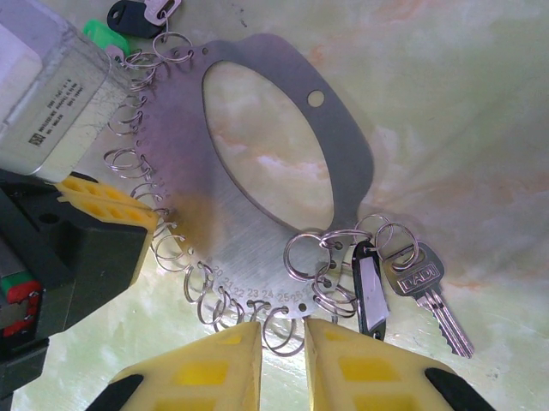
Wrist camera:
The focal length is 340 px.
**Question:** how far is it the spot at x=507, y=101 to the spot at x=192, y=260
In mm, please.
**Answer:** about 176 millimetres

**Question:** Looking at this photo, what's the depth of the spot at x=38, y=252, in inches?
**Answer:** about 4.0 inches

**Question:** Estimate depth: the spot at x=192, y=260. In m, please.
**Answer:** about 0.198 metres

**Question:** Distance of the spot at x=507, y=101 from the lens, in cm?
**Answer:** about 13.9 centimetres

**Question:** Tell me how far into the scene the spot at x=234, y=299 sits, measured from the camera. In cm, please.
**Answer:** about 18.6 centimetres

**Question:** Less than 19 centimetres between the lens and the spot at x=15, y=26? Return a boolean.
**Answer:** true

